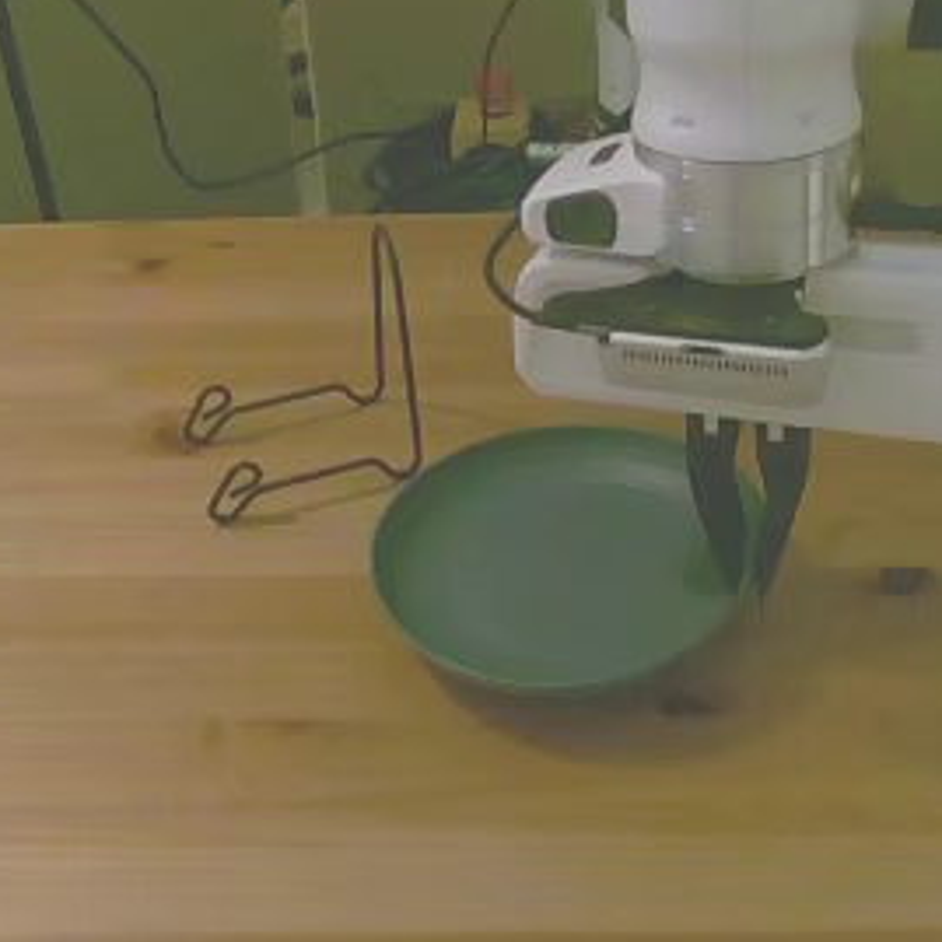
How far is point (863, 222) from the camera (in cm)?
51.5
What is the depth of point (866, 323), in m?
0.52
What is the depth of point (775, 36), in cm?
46.3
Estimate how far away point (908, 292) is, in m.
0.51
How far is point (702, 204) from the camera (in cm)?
49.6
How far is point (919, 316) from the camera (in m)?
0.51
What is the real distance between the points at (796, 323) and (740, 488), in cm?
9.8
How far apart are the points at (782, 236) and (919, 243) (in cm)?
5.7
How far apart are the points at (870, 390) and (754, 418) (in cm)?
5.3
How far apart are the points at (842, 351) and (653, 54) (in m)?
0.14
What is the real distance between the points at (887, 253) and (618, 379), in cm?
12.4
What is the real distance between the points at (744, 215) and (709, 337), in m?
0.07
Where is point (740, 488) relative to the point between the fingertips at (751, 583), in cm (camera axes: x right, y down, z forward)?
-0.9, -4.6, -2.1
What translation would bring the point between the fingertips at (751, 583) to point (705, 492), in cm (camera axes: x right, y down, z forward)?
-2.5, -4.5, -2.6
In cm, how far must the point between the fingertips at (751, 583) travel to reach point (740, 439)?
7.6
